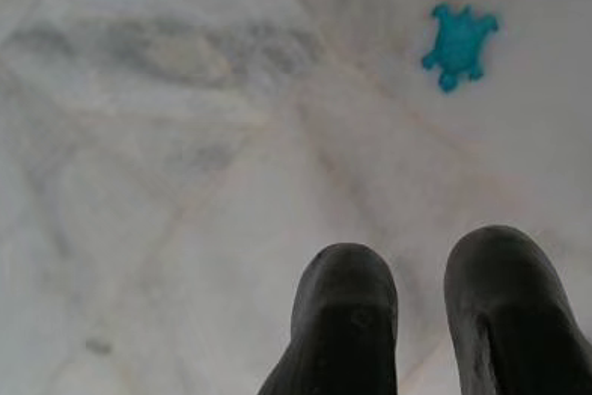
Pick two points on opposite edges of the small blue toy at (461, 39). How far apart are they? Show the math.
Actual size ≈ 9.1 cm
Edge pixels: (450, 92), (468, 6)
Size in the image = √((468 - 450)² + (92 - 6)²) = 88 px
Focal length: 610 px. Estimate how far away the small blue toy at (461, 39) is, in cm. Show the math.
Depth = focal length × actual size / size in the image = 610 × 9.1 / 88 = 63.1 cm
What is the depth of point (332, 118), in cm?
67.3
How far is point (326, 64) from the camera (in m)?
0.676
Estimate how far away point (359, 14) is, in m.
0.673
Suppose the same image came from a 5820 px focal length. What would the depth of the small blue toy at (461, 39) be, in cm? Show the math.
Depth = focal length × actual size / size in the image = 5820 × 9.1 / 88 = 601.8 cm
